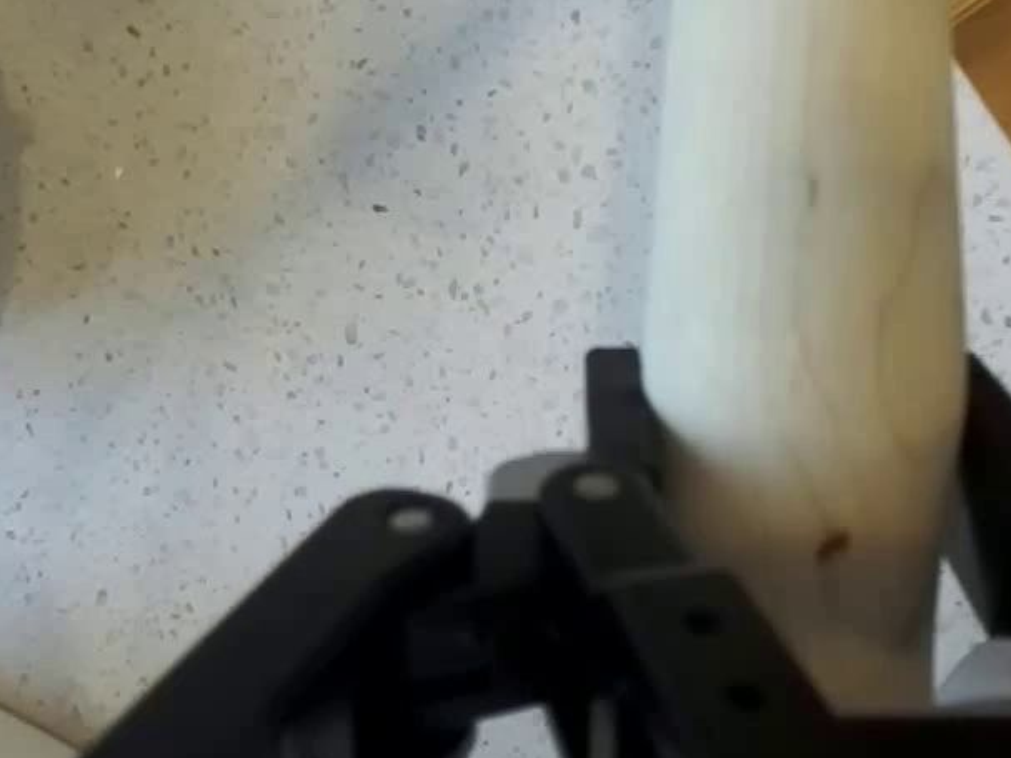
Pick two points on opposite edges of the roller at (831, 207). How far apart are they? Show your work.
Physical size: about 4.0 cm
Endpoints: (653, 207), (958, 207)
Size in the image = 958 - 653 = 305 px
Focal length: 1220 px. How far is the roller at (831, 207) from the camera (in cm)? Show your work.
Distance from the camera = focal length * physical size / size in the image = 1220 * 4.0 / 305 = 16.0 cm
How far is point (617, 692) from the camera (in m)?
0.097
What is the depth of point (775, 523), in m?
0.146
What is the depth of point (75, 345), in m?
0.349
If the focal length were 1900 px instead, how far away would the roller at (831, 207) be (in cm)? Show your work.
Distance from the camera = focal length * physical size / size in the image = 1900 * 4.0 / 305 = 24.9 cm
